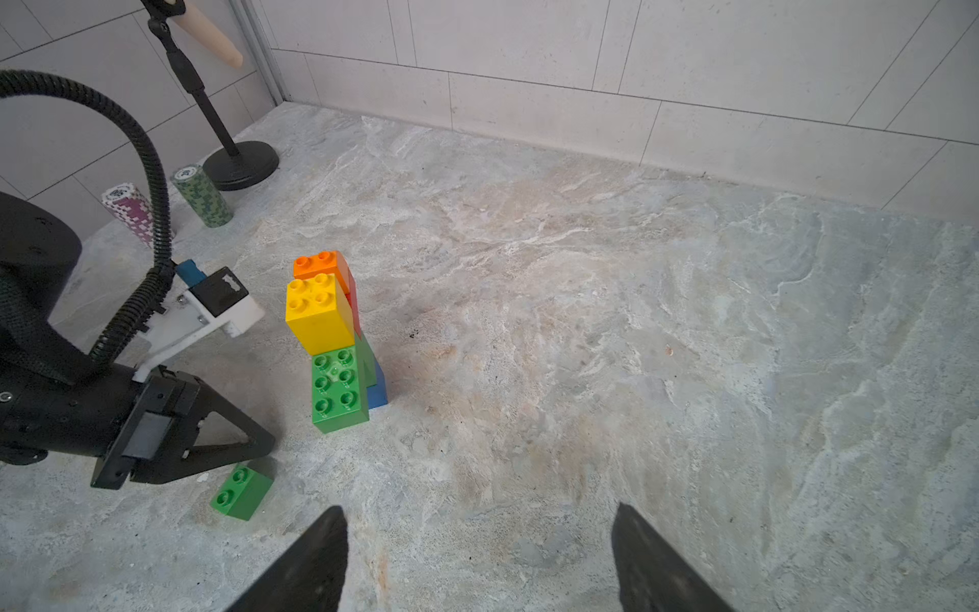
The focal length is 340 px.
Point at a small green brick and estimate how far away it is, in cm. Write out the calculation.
Pixel: (242, 491)
Endpoints: (224, 482), (258, 504)
Size in pixels = √((258 - 224)² + (504 - 482)²) = 40 px
True size ≈ 3.1 cm
Depth = focal length · true size / size in pixels = 340 · 3.1 / 40 = 26.4 cm
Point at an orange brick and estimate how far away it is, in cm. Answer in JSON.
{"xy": [328, 262], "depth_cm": 25.5}
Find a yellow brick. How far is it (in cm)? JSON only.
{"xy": [317, 309], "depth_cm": 22.2}
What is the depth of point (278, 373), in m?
0.36
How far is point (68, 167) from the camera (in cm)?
51.7
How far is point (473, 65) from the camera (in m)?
0.56
